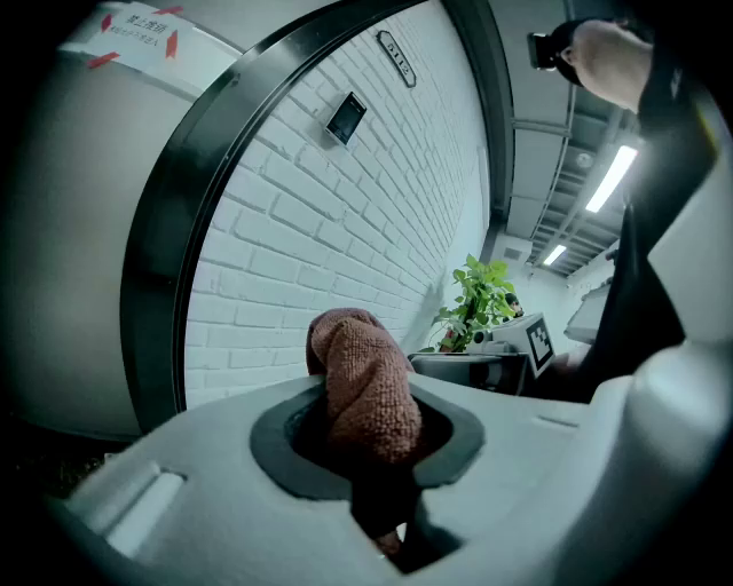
(1) Compute the norm of the vector from the potted plant at (479, 303) to the reddish-brown cloth at (364, 383).
Solution: 149.7 cm.
(2) Tell me the distance from the camera to the surface at (280, 367).
Solution: 45.4 cm.
(3) From this vantage point, how far off is the reddish-brown cloth at (364, 383)?
Solution: 6.9 cm.
(4) Distance, the surface at (414, 134) to the surface at (280, 367)?
Solution: 97.8 cm.
(5) Depth order question: does the surface at (226, 393) come after the potted plant at (479, 303) going away from the camera?
Solution: No.
(6) Is the separation between the surface at (363, 196) and the camera under 87 cm?
Solution: Yes.
